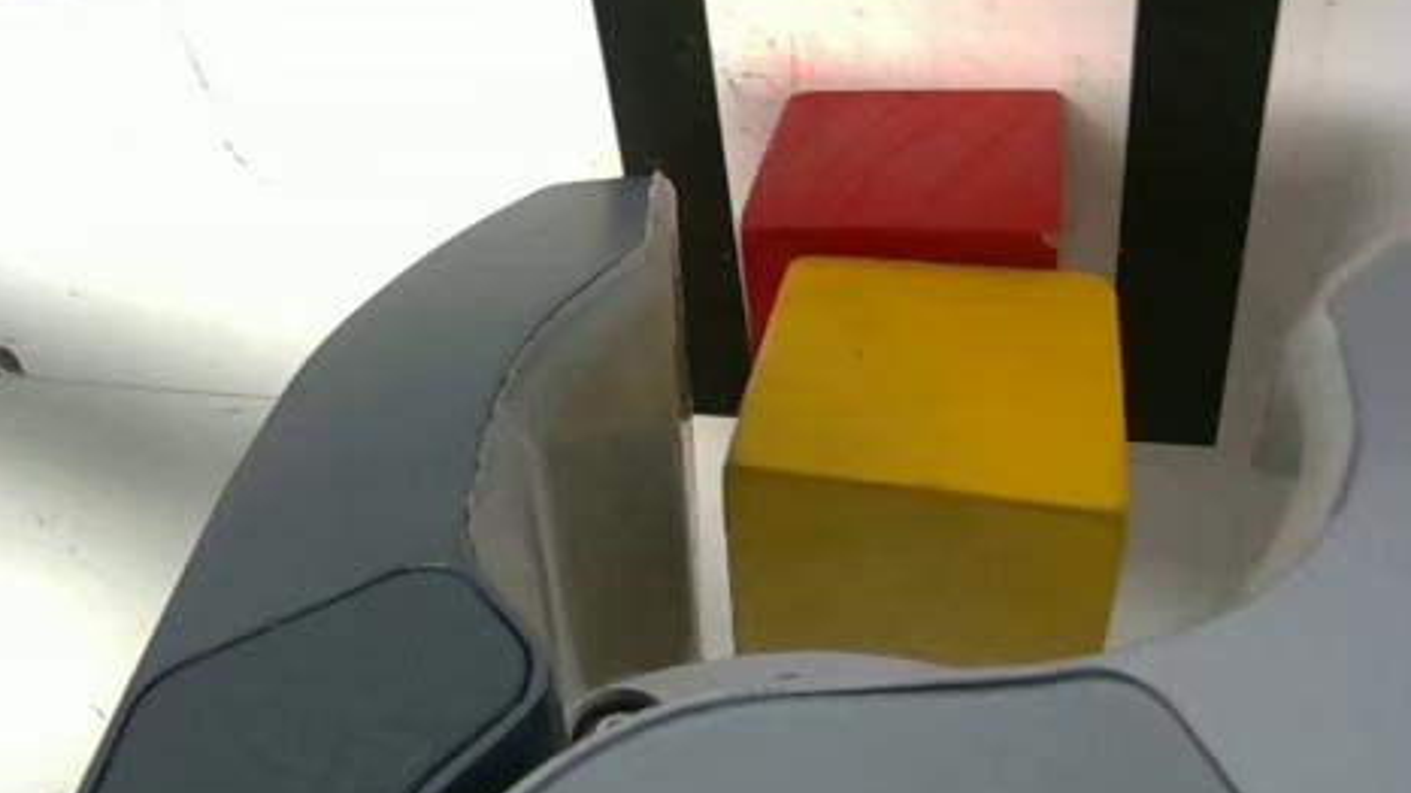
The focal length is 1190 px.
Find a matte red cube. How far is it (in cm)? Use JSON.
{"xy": [873, 174], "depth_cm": 16.1}
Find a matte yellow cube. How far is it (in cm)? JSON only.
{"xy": [928, 455], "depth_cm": 12.2}
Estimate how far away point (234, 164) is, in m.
0.224
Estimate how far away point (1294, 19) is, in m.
0.158
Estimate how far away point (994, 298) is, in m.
0.141
